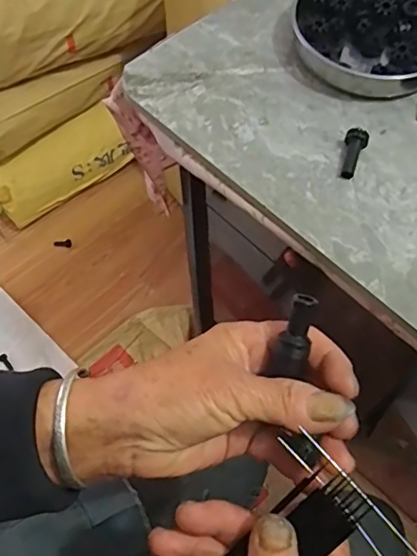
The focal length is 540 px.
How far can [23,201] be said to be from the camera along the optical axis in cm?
125.2

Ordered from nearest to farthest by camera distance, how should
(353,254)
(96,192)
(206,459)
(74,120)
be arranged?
(206,459) → (353,254) → (74,120) → (96,192)

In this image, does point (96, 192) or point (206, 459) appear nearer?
point (206, 459)

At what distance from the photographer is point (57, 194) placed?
4.213ft

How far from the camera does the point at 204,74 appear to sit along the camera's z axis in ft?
1.529

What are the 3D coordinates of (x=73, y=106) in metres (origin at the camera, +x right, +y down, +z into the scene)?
(-0.296, -0.377, 1.216)

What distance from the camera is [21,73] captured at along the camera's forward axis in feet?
3.625

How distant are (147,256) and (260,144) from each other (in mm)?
905

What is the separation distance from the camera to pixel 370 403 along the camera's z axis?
1041 millimetres

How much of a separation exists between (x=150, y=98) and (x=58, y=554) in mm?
378

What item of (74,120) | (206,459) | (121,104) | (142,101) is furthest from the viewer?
(74,120)

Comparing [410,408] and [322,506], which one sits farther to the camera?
[410,408]

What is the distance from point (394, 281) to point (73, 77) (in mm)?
1004

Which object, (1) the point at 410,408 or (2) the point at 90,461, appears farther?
(1) the point at 410,408

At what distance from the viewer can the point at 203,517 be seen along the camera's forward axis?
0.266 metres

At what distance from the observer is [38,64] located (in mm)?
1109

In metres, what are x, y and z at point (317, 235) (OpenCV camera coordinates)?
(0.079, -0.030, 0.386)

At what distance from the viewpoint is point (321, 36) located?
18.17 inches

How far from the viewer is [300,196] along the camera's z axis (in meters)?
0.402

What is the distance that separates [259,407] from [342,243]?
0.169m

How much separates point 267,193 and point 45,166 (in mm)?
954

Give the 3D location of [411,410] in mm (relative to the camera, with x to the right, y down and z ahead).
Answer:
(406, 264, 1046)

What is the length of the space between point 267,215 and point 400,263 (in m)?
0.102
